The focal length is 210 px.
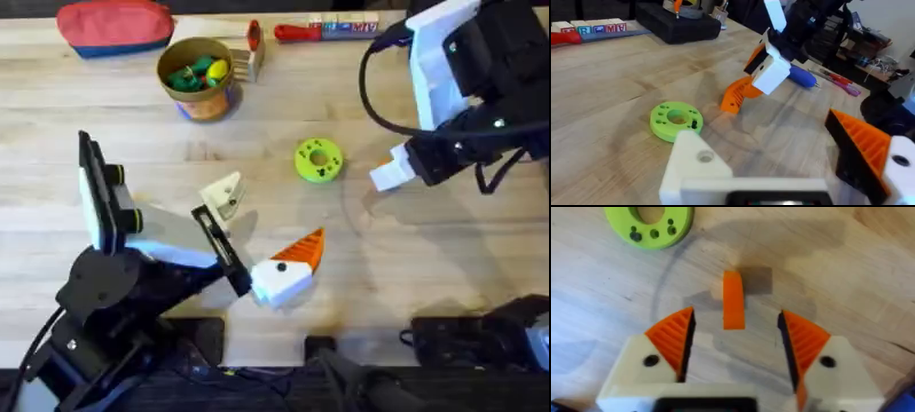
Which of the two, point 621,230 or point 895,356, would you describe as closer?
point 621,230

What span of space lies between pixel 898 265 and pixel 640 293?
333 millimetres

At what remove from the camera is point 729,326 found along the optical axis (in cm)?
18.5

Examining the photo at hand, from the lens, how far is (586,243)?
0.242 metres

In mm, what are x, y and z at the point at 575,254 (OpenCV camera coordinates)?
(-189, -62, 245)

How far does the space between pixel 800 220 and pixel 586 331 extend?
0.305 m

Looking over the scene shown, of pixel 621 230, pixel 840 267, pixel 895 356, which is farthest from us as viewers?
pixel 895 356

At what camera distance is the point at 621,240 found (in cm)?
24.3

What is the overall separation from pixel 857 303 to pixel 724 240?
19.6cm

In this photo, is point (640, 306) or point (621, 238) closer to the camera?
point (621, 238)

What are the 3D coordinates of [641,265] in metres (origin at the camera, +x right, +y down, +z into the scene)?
(-0.114, -0.050, 0.252)

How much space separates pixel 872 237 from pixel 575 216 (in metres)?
0.349

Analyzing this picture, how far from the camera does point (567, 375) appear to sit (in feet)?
0.960

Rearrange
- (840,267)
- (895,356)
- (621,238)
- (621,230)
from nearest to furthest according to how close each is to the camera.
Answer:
(621,230), (621,238), (840,267), (895,356)

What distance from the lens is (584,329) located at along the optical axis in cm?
27.3

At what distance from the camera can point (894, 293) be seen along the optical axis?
279 millimetres

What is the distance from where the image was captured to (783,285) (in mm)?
268

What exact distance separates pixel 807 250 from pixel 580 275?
28.0cm

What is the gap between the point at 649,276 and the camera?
257mm

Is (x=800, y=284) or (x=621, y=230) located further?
(x=800, y=284)

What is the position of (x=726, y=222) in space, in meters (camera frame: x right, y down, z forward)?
(-0.010, -0.098, 0.242)

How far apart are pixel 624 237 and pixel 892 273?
329 millimetres

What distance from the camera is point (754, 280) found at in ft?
0.867
